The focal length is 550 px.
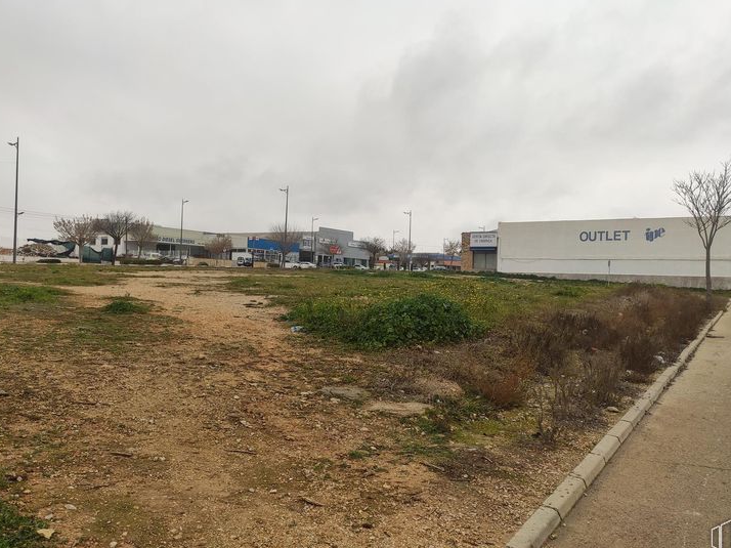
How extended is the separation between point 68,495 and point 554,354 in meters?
8.18

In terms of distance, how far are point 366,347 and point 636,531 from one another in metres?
6.28

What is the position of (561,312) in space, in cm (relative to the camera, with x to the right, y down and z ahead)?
(504, 100, 1410)

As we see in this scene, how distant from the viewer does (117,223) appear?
6810cm

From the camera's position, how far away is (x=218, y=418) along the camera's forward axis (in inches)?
221

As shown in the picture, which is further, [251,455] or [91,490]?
[251,455]

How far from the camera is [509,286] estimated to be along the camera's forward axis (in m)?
33.5

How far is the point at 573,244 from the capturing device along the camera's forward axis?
6135cm

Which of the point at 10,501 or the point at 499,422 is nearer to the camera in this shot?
the point at 10,501

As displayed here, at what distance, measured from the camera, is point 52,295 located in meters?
15.6

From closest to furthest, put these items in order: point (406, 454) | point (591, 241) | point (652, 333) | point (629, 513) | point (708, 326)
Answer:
point (629, 513), point (406, 454), point (652, 333), point (708, 326), point (591, 241)

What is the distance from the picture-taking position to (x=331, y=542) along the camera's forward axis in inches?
135

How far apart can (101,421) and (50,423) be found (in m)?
0.43

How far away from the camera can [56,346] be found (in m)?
8.31

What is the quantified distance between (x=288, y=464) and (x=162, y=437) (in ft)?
4.08

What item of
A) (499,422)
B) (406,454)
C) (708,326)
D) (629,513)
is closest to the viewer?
(629,513)

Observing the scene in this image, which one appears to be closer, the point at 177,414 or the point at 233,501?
the point at 233,501

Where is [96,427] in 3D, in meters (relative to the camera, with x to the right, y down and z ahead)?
(-2.47, 1.41, 5.00)

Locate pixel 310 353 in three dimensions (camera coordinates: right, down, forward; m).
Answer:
(-0.95, 1.38, 9.41)

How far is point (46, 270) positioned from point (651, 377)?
112ft

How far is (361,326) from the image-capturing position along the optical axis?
1081 cm

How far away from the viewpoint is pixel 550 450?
5.52 m

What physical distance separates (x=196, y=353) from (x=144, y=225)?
76832mm
